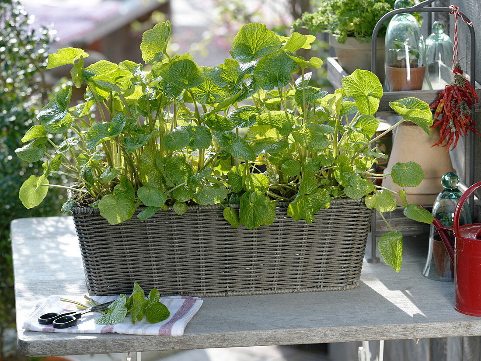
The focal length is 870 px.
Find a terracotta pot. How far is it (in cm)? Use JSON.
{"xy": [422, 156], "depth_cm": 193.2}
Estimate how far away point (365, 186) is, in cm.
167.5
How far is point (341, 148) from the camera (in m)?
1.689
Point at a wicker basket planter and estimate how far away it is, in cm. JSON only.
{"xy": [224, 252], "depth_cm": 172.7}
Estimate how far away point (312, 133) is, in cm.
163.3
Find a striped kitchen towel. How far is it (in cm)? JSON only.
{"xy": [126, 326], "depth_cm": 162.3}
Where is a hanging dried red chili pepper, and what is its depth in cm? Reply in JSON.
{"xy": [455, 102], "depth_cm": 181.5}
